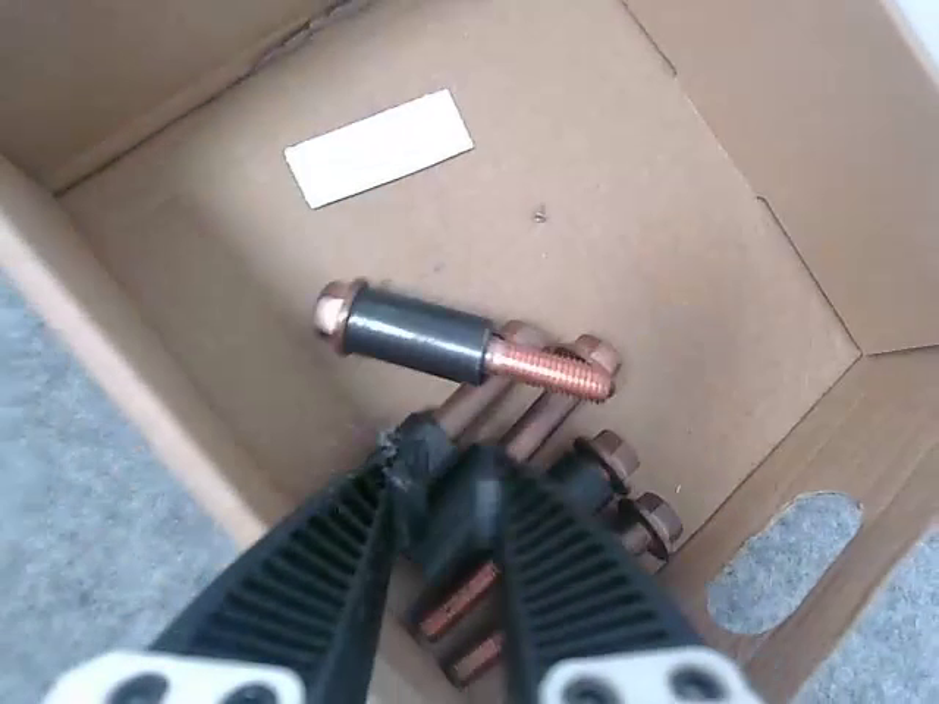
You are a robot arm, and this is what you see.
After turning this image 90 degrees to the right, is the box near (722,162) in the bottom or top half?
Bottom

I want a half-size crop that includes the copper-toned bolt near (653,524). Which half do I discard, right or left?
Left

